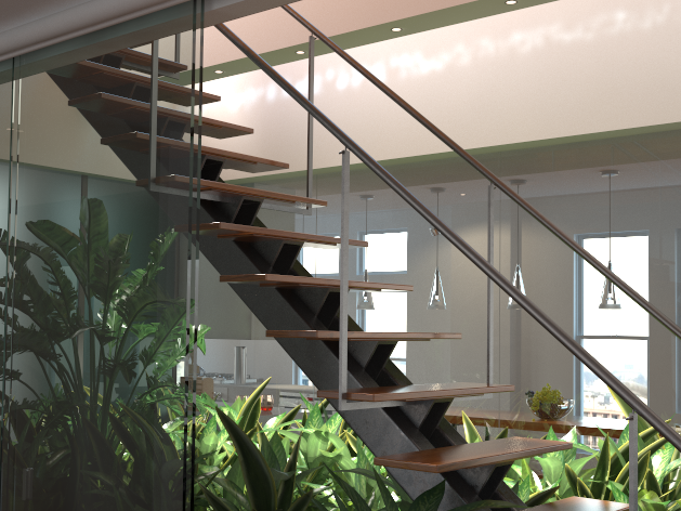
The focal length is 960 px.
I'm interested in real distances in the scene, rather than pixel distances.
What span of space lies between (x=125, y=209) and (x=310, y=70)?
4.02 feet

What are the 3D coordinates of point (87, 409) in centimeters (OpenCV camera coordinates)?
(-78, 48, 292)

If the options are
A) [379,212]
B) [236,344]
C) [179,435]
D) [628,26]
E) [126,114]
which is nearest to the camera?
[179,435]

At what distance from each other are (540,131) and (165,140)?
2363 mm

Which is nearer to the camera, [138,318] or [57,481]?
[138,318]

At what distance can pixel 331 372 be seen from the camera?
297 centimetres

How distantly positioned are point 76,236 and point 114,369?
463mm

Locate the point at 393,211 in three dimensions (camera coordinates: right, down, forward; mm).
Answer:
(288, -239, 5296)

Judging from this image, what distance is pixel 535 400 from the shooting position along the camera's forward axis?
4.70m

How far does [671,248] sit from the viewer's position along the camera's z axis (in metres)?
4.35

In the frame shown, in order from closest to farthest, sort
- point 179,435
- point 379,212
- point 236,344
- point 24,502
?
1. point 179,435
2. point 24,502
3. point 379,212
4. point 236,344

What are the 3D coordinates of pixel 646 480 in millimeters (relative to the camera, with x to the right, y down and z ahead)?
(1127, 830, 3605)

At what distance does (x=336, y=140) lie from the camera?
5.39 m

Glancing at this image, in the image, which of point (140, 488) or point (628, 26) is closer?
point (140, 488)

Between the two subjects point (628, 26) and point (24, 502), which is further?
point (628, 26)

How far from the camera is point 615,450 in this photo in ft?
12.2

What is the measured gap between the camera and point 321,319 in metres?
3.24

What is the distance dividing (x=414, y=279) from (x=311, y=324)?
2182mm

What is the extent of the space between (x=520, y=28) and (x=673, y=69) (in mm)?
795

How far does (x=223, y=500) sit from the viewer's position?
3.44 metres

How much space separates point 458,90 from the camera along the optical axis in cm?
492

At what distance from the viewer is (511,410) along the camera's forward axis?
4769 mm

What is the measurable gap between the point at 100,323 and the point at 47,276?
1.06 feet
